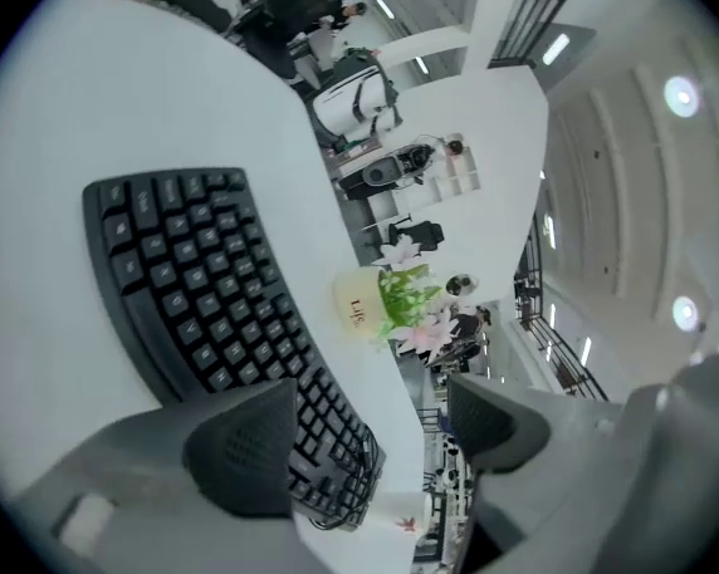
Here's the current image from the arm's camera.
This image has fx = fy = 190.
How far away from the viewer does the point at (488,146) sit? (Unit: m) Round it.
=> 1.9 m from the camera.
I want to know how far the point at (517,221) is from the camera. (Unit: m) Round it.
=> 2.2 m.
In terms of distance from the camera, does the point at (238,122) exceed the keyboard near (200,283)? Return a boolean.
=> True
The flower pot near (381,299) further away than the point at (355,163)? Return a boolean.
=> False
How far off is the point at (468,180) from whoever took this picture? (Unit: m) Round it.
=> Maybe 2.2 m.
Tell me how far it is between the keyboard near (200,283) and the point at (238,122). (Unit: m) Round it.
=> approx 0.2 m
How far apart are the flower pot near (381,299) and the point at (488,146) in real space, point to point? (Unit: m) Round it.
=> Estimated: 3.1 m.
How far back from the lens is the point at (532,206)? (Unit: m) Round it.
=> Maybe 2.0 m.
